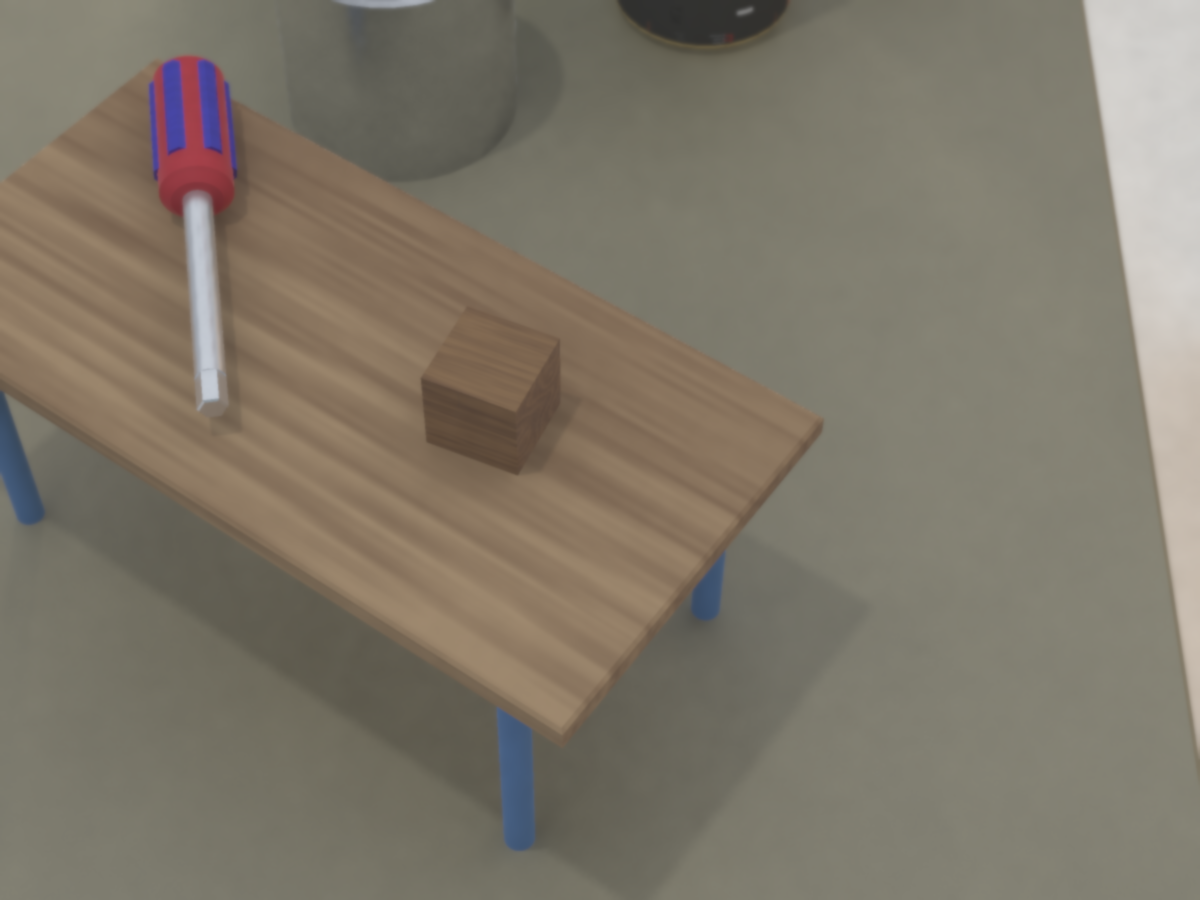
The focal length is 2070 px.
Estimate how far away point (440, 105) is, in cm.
68.8
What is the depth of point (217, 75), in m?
0.579
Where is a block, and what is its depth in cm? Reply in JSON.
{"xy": [491, 390], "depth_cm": 49.9}
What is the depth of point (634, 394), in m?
0.532
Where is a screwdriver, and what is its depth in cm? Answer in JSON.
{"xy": [197, 198], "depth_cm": 55.2}
